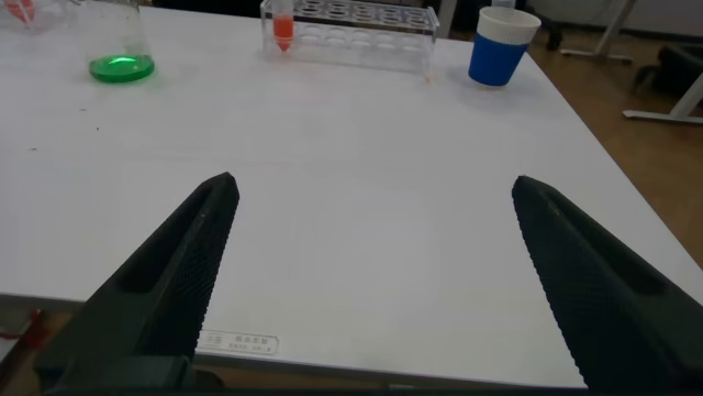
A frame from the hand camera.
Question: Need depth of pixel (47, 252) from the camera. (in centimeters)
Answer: ~25.5 centimeters

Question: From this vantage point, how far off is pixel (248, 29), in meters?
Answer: ~0.588 meters

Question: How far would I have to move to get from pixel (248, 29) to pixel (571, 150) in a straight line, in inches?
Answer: ~20.2 inches

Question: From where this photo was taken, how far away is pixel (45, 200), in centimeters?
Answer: ~29.0 centimeters

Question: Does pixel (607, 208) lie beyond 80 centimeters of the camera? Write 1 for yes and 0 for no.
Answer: 0

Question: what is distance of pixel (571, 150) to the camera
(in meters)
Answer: ~0.413 meters

